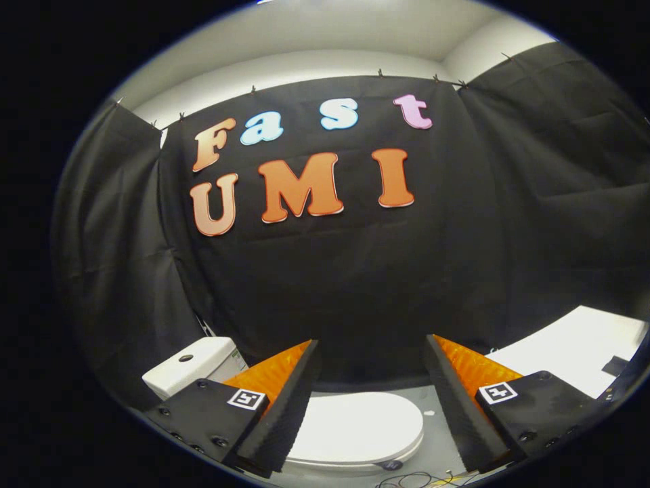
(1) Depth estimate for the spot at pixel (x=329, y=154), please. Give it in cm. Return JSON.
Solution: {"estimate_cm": 103.9}
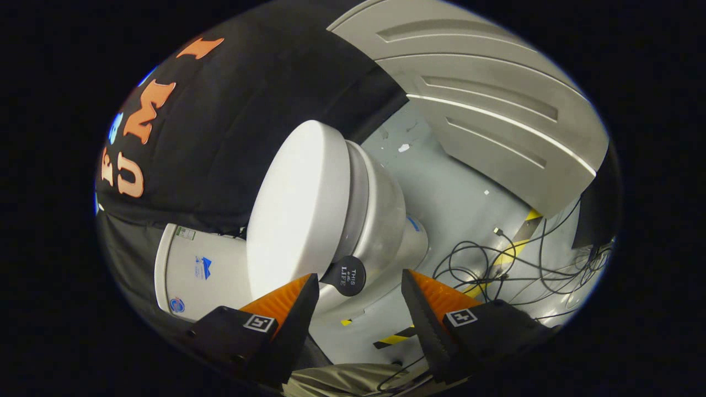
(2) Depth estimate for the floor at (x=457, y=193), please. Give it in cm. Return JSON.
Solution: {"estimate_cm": 50.0}
